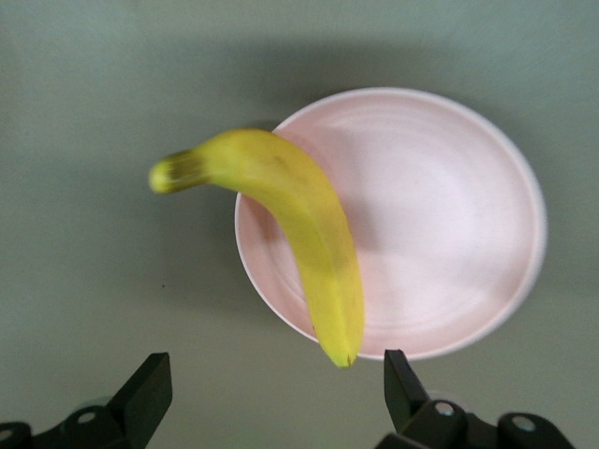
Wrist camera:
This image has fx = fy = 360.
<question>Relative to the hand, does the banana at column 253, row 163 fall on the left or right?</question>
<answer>Left.</answer>
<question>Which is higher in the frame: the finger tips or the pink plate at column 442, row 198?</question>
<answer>The pink plate at column 442, row 198.</answer>
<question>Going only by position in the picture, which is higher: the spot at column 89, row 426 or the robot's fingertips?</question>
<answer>The robot's fingertips.</answer>
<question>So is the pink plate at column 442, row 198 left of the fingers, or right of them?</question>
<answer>Right.</answer>
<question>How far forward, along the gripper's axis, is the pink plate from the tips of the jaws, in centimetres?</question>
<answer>8.6 cm.</answer>
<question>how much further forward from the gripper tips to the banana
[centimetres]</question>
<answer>5.0 cm.</answer>
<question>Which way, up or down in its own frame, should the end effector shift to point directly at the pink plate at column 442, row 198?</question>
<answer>Up.</answer>
